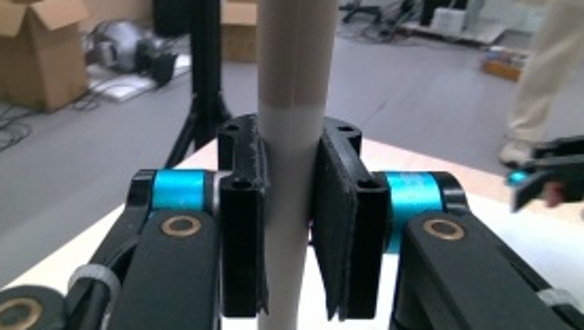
Camera distance of the handle at column 303, row 7? Tell me briefly. Approximately 7.9 cm.
depth check: the point at column 582, row 225 vs the point at column 551, row 49, which is farther
Answer in a sentence. The point at column 551, row 49 sits farther back.
What's the camera's distance to the point at column 280, row 309? Answer in a sentence. I'd say 13.5 cm.
If I'm looking through this camera, how far away is the point at column 318, row 199? Tell me briefly. 10.3 cm or so.
